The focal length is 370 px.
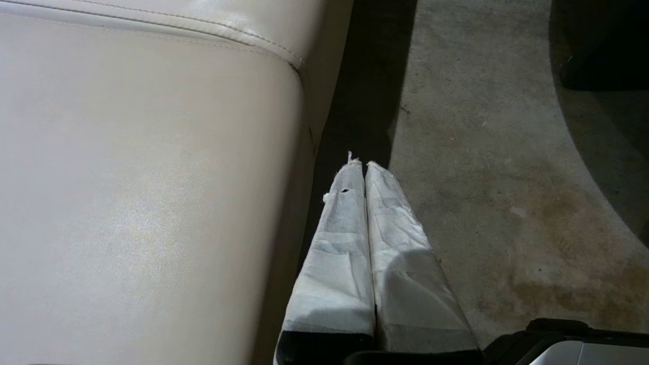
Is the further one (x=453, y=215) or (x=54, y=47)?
(x=453, y=215)

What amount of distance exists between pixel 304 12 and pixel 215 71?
0.272ft

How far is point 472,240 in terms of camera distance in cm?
64.3

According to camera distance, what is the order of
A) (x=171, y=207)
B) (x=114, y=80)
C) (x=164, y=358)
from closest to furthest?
(x=164, y=358)
(x=171, y=207)
(x=114, y=80)

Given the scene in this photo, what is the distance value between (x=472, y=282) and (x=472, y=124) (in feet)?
0.965

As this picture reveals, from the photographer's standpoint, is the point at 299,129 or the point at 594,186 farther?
the point at 594,186

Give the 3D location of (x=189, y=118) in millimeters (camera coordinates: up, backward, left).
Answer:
(43, -248, 91)

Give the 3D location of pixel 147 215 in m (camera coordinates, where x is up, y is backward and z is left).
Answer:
(-0.021, -0.229, 0.111)

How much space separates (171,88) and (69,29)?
3.78 inches

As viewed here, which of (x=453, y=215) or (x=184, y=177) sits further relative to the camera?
(x=453, y=215)

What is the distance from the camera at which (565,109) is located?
0.700 metres

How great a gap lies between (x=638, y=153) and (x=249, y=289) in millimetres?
777

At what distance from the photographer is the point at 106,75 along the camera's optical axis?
25.9cm

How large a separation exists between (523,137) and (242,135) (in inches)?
24.26

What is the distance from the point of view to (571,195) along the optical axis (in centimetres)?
65.7

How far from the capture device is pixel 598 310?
1.980 ft

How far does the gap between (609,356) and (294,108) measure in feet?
1.295

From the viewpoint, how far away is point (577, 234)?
0.638 m

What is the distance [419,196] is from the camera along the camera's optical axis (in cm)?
66.8

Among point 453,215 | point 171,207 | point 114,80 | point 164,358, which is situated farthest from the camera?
point 453,215

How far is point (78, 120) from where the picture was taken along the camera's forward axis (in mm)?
249

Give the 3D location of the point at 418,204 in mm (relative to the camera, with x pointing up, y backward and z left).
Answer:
(-40, -662, -169)

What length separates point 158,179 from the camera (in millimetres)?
235
